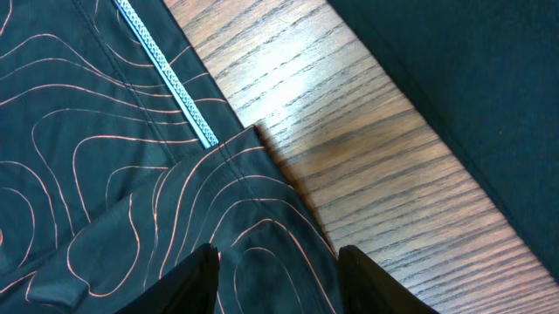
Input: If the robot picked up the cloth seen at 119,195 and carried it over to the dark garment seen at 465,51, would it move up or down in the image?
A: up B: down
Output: A
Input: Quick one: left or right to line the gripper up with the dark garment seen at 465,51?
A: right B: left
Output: A
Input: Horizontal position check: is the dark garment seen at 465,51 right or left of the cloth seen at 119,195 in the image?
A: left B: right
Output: B
